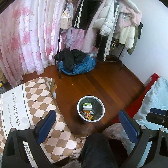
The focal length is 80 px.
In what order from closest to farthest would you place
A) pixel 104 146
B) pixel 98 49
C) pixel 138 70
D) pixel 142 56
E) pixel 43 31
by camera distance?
pixel 104 146, pixel 43 31, pixel 98 49, pixel 142 56, pixel 138 70

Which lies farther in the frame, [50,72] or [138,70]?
[138,70]

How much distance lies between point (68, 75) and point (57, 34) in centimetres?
67.4

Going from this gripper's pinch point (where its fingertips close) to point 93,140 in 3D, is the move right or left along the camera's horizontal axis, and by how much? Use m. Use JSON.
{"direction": "right", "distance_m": 0.046}

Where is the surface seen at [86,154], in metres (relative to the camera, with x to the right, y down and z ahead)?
(0.007, 0.373, 0.300)

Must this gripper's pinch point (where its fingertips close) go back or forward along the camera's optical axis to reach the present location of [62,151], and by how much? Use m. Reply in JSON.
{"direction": "forward", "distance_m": 0.153}

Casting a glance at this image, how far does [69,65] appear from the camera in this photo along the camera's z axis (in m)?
1.056

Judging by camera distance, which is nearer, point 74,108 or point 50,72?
point 74,108

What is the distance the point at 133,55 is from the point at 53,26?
1681 mm

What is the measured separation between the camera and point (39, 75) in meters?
1.124

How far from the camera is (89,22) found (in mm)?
779

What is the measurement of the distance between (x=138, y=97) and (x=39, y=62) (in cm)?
178.3

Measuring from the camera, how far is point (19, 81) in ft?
3.029

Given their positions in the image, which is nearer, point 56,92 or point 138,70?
point 56,92

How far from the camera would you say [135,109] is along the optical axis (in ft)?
2.176

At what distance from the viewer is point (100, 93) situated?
3.712ft

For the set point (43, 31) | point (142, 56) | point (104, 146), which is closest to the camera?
point (104, 146)

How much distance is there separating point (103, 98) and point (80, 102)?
1.656 ft

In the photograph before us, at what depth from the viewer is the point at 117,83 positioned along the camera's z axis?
4.445 ft

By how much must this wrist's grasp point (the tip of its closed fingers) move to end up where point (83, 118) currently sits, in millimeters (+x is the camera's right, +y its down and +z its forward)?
(-8, 235, 457)

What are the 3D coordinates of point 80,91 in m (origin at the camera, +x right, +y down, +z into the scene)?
(-0.052, 0.107, 1.084)

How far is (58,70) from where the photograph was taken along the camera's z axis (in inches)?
50.23

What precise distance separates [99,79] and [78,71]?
38.2cm

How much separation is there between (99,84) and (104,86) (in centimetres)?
7.7

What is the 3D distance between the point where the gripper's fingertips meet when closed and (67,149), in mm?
346

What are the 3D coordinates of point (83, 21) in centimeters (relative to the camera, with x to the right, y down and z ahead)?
(-1.5, -74.5, 72.7)

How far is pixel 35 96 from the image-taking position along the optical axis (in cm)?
44.9
